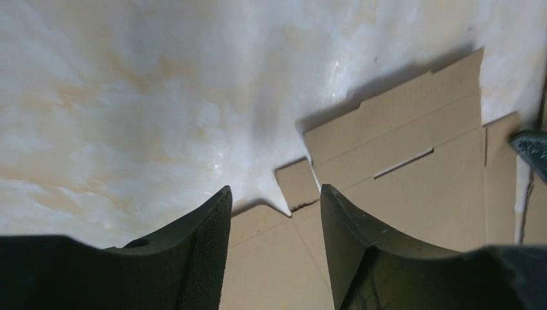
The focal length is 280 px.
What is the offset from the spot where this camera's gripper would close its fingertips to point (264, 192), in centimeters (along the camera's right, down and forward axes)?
(-1.0, 0.8, 5.4)

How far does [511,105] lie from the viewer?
208 millimetres

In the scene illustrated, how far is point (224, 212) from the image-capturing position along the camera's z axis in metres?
0.12

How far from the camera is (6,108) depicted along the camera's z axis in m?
0.15

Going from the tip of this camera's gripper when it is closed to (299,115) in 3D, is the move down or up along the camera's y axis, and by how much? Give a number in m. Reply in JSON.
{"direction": "up", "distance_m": 0.045}

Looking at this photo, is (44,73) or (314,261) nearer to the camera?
(44,73)

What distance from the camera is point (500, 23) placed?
0.18 meters

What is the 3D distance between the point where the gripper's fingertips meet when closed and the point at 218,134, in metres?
0.06

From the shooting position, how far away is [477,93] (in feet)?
0.65

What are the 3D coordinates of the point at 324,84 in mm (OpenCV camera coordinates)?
(29, -44, 175)

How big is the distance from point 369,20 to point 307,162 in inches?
3.82

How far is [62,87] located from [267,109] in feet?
0.37

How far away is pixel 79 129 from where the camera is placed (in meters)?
0.16

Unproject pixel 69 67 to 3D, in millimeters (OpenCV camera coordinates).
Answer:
(-110, -46, 145)

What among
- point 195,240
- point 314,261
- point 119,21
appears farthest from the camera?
point 314,261

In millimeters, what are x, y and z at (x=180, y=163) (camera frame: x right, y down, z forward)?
(-64, 6, 181)

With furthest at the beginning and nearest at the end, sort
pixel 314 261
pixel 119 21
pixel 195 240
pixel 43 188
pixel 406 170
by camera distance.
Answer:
pixel 314 261
pixel 406 170
pixel 43 188
pixel 119 21
pixel 195 240

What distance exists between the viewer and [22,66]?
0.463 ft

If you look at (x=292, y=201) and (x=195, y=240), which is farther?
(x=292, y=201)

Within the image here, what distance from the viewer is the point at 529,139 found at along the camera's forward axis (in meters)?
0.20

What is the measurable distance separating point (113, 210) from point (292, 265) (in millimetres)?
148

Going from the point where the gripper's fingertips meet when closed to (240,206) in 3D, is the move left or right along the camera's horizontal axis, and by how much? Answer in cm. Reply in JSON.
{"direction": "left", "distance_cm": 2.7}

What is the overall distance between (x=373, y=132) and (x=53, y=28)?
0.635 feet

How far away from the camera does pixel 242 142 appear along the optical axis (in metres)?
0.18

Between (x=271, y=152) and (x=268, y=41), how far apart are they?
2.75 inches

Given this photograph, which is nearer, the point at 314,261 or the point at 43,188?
the point at 43,188

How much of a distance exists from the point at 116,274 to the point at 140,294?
1.1 centimetres
